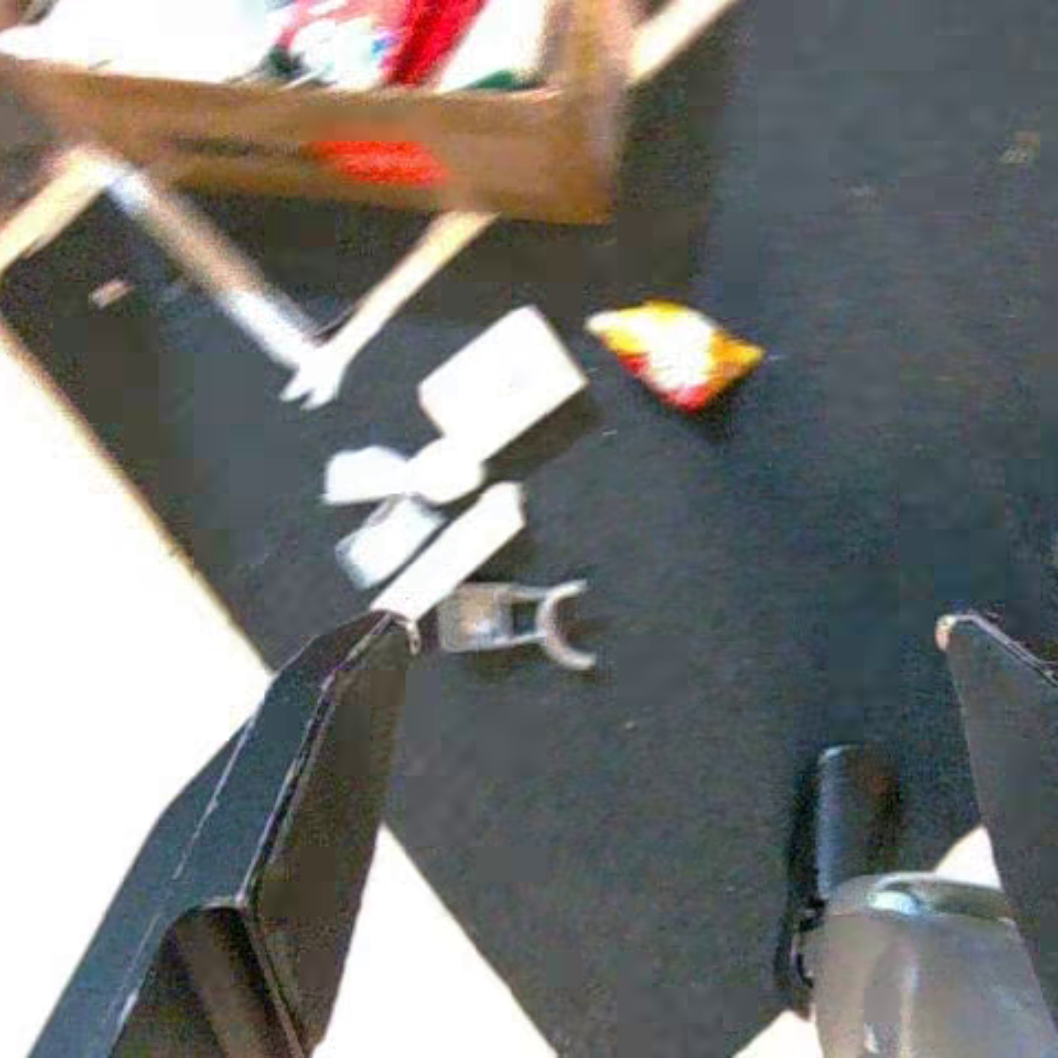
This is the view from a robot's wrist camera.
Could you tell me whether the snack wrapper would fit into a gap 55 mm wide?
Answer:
No
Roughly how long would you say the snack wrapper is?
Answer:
120 mm
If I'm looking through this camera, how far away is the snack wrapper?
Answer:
681 mm
